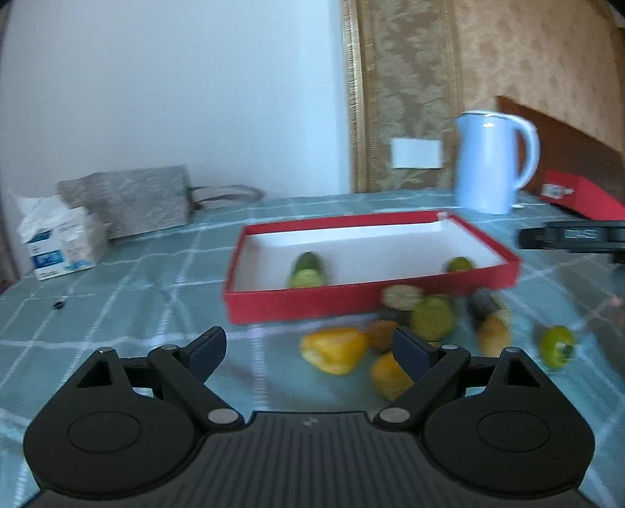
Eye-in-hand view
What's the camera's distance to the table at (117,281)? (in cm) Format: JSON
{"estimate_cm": 33.1}
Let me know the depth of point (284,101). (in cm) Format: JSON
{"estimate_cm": 74.1}
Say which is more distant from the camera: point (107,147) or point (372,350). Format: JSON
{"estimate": "point (107,147)"}
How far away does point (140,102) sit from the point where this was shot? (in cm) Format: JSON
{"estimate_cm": 64.2}
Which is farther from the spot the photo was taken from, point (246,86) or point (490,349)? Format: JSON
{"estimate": "point (246,86)"}
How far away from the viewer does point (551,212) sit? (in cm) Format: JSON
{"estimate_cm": 57.9}
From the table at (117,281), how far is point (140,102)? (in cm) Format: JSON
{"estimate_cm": 61.5}
